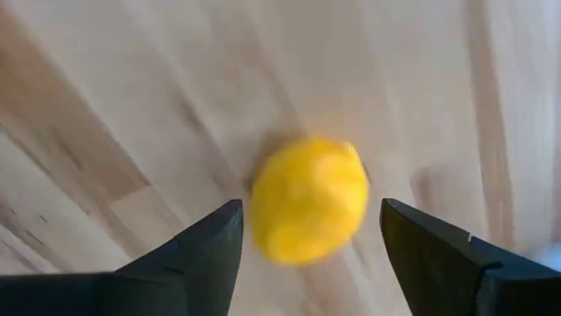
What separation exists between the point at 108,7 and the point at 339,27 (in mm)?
99

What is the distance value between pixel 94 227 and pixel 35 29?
0.349 feet

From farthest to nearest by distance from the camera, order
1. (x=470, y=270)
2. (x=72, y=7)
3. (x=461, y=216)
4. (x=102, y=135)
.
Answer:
(x=461, y=216) > (x=102, y=135) > (x=72, y=7) > (x=470, y=270)

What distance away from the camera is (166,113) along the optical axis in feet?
0.486

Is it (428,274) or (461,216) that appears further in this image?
(461,216)

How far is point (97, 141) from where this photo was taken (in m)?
0.152

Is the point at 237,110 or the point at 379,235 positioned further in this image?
the point at 379,235

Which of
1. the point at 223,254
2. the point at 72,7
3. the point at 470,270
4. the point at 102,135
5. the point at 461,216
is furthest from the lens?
the point at 461,216

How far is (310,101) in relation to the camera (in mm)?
150

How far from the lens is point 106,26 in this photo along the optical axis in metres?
0.129

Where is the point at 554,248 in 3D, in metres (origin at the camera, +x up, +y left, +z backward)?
(-0.067, -0.204, -0.215)

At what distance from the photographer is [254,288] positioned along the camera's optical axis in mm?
210

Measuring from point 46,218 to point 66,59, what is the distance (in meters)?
0.093

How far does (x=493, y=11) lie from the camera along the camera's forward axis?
0.447ft

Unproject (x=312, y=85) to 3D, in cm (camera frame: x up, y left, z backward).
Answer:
(3.5, -1.6, -14.7)

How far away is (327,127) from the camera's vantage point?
0.517 feet

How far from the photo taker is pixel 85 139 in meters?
0.151

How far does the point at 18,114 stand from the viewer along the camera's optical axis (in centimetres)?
14.3

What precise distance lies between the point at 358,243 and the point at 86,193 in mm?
165

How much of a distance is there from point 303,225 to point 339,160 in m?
0.036

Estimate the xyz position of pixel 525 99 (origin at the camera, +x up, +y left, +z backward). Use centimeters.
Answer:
(3.2, -13.3, -15.8)

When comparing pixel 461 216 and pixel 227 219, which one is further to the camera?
pixel 461 216
